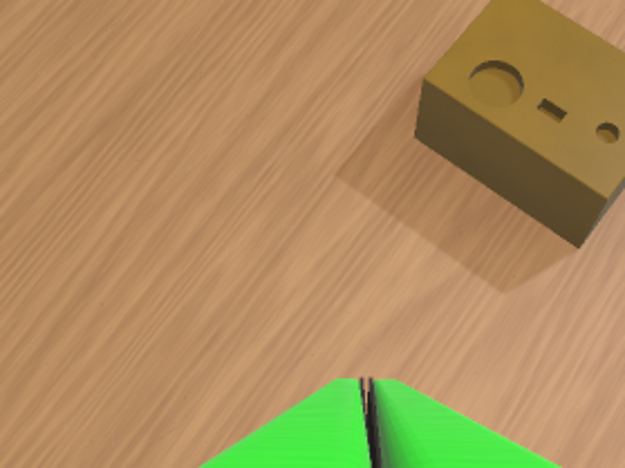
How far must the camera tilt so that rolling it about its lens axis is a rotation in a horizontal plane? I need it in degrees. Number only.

23

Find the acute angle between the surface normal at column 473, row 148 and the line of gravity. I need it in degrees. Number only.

90

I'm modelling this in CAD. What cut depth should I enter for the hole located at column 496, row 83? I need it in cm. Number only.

0.7

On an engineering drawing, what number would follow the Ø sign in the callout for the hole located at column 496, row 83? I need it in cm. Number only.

2.5

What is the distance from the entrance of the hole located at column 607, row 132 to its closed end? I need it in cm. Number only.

0.6

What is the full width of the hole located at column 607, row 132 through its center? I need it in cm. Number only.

1.0

